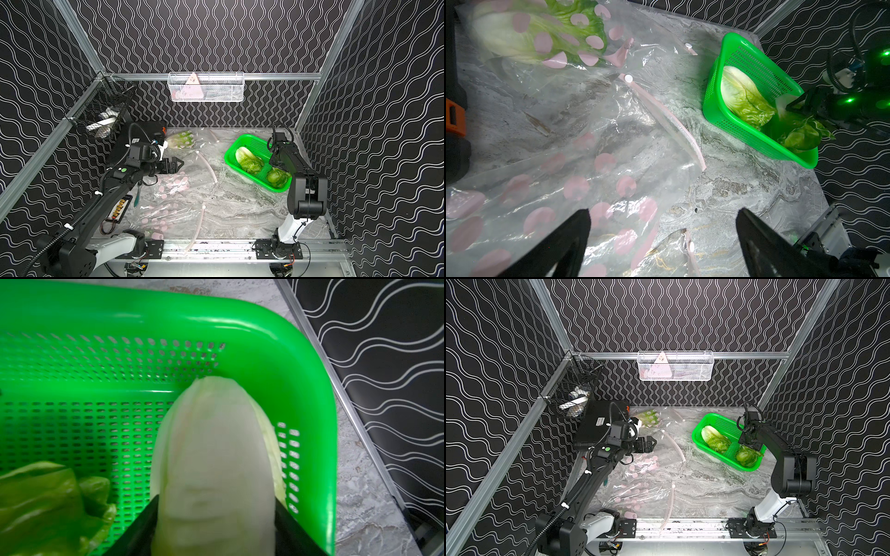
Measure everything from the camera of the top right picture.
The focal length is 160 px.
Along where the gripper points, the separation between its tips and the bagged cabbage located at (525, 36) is 163 millimetres.
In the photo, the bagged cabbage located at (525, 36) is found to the left of the gripper.
